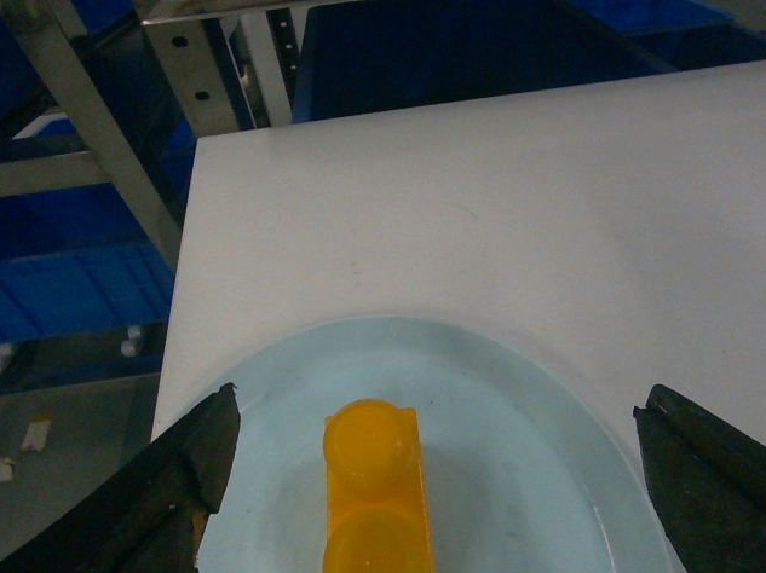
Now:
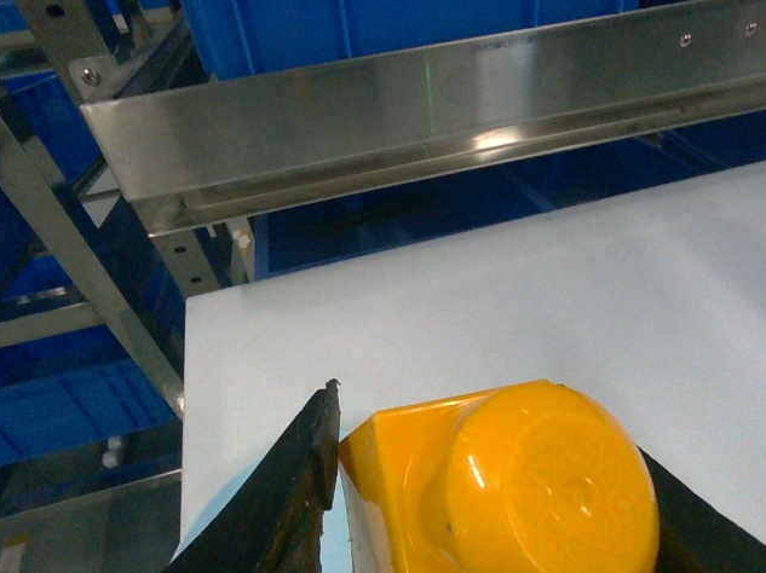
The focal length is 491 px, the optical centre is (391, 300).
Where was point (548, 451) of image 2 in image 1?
moved
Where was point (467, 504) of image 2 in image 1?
moved
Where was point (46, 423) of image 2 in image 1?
[64, 302]
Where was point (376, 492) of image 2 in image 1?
moved
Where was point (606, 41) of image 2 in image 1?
out of view
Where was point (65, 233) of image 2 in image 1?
[55, 48]
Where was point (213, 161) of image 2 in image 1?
out of view
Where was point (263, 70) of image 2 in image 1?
out of view
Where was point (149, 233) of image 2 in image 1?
[144, 20]
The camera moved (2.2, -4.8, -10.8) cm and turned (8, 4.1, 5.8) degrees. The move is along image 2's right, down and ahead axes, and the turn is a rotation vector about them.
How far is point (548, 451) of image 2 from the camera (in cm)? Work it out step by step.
In image 1: it moved, so can't triangulate
Estimated depth ~ 6.1 cm
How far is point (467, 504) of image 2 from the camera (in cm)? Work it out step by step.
In image 1: it moved, so can't triangulate
Estimated depth ~ 6.1 cm
